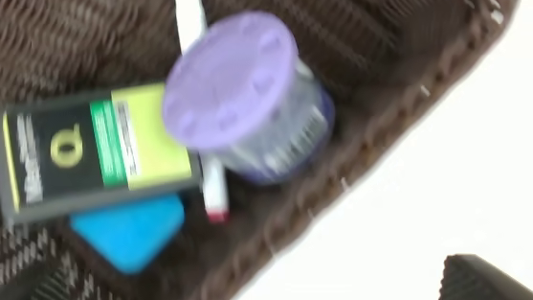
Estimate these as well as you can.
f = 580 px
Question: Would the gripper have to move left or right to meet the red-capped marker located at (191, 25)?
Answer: Left

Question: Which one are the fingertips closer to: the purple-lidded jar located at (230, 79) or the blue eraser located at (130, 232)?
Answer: The purple-lidded jar

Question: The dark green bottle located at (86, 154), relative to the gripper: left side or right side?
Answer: Left

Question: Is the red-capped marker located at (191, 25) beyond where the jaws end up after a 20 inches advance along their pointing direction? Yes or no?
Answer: No

